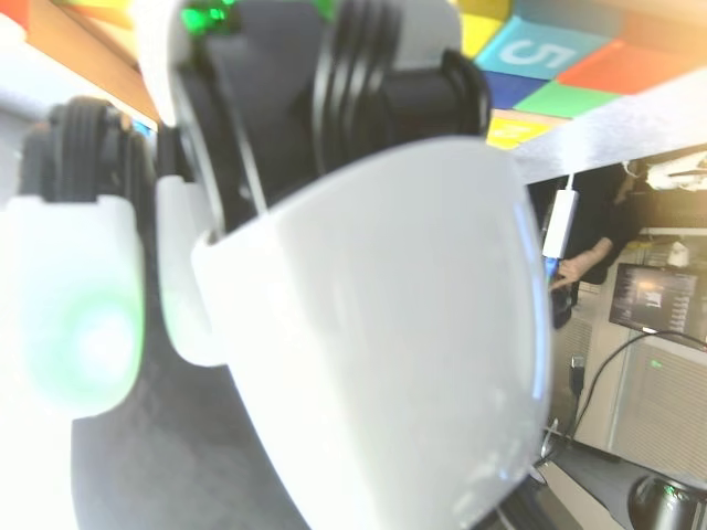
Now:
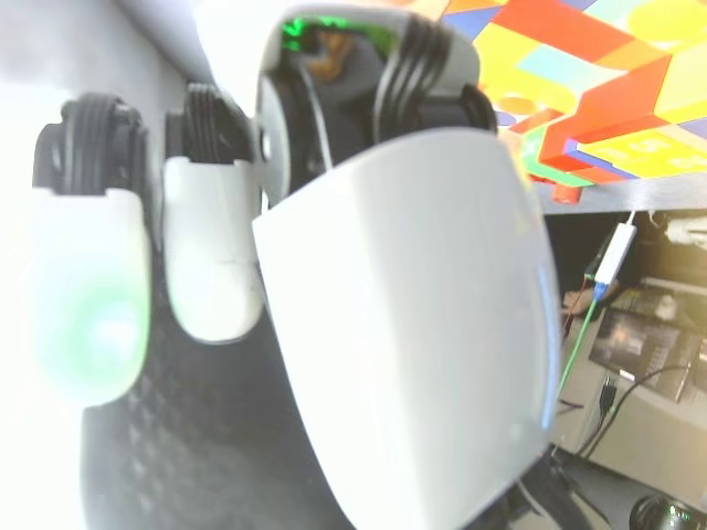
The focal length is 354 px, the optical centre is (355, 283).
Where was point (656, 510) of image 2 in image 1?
[654, 492]
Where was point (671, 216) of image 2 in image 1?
[650, 163]
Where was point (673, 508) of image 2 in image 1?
[670, 488]
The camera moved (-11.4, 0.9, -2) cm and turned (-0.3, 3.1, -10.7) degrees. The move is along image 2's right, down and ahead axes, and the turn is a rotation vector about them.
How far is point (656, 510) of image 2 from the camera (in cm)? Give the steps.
In image 1: (654, 492)
Lens distortion: too large to triangulate
Estimated depth ≈ 44.5 cm
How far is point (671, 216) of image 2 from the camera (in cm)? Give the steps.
In image 1: (650, 163)
Lens distortion: too large to triangulate
Estimated depth ≈ 89.0 cm
